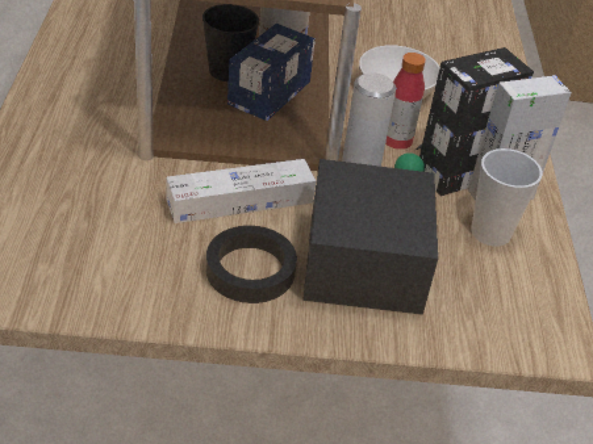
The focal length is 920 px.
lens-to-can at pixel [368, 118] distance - 115.5 centimeters
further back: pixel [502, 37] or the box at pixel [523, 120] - pixel [502, 37]
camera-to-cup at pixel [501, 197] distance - 108.1 centimeters
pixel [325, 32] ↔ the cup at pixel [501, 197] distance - 51.3 centimeters
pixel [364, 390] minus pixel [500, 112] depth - 79.9 centimeters
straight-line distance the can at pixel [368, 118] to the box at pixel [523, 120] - 19.2 centimeters
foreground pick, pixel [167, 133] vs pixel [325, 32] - pixel [167, 133]
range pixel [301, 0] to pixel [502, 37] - 58.8 centimeters
